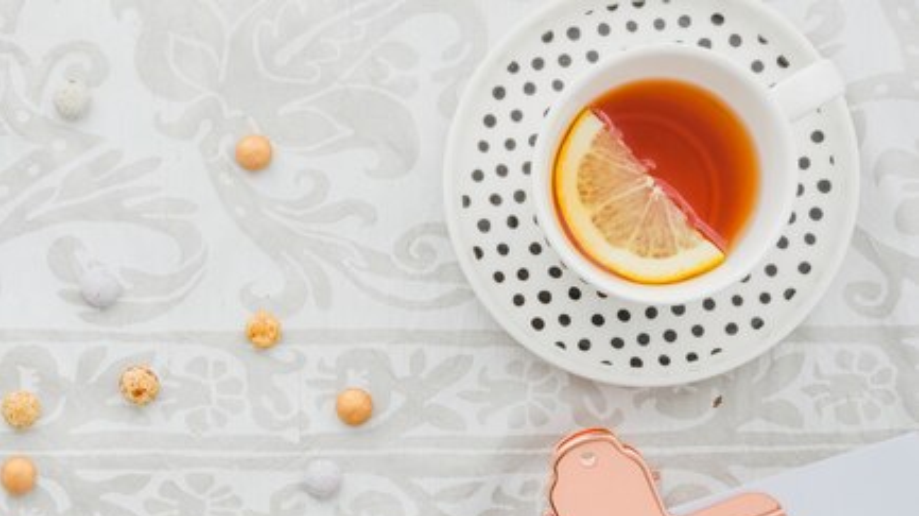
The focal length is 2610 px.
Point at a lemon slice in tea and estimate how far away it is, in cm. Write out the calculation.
Location: (625, 209)
Opposite edges: (563, 141), (690, 277)
Apparent size = √((690 − 563)² + (277 − 141)²) = 186 px
Real size ≈ 5.9 cm
Distance = focal length × real size / apparent size = 2610 × 5.9 / 186 = 82.8 cm
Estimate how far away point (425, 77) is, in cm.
87.2
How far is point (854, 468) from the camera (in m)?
0.871
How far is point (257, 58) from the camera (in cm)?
87.2
